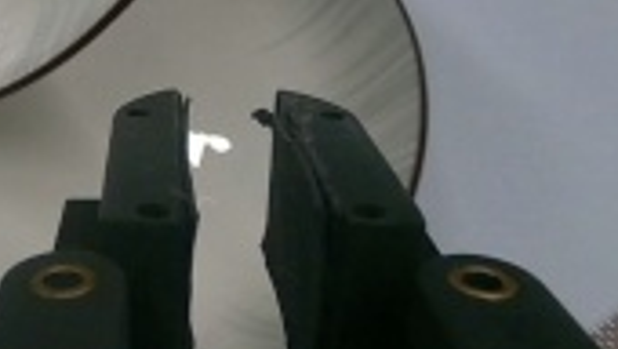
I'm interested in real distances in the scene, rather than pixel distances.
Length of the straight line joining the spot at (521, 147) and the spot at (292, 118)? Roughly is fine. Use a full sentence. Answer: The Euclidean distance from the spot at (521, 147) to the spot at (292, 118) measures 13 cm.
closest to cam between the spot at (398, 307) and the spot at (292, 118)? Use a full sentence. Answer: When the spot at (398, 307) and the spot at (292, 118) are compared by distance to the camera, the closer is the spot at (398, 307).
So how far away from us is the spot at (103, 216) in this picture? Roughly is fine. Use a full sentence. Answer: Seen from the camera, the spot at (103, 216) lies at a depth of 8 cm.
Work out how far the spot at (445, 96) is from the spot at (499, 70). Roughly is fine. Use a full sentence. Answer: The distance from the spot at (445, 96) to the spot at (499, 70) is 2 cm.
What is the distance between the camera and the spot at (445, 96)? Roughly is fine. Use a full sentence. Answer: From the lens, the spot at (445, 96) is about 22 cm away.
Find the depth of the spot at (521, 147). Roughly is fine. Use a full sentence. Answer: The spot at (521, 147) lies at roughly 21 cm from the camera.
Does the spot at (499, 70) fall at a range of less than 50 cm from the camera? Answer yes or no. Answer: Yes
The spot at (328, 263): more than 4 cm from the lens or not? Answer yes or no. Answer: Yes
